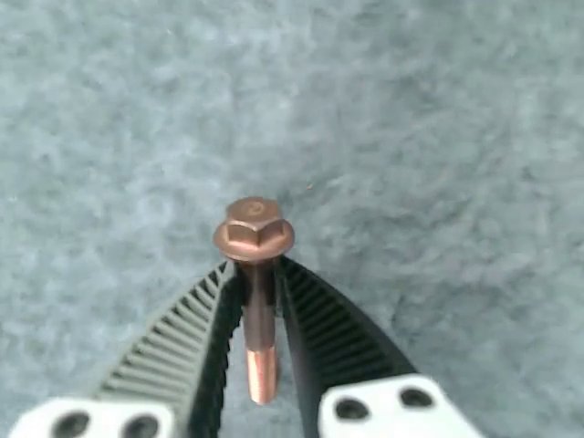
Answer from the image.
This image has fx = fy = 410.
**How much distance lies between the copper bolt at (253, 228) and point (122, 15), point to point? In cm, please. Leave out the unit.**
8.7

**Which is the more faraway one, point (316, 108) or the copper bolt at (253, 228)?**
point (316, 108)

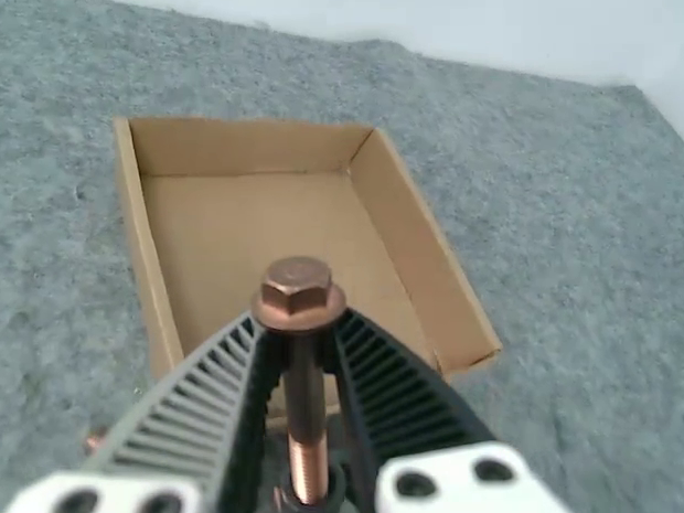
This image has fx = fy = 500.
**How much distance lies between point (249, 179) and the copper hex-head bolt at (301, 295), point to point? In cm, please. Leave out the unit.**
24.2

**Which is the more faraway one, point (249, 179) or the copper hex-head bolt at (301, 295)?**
point (249, 179)

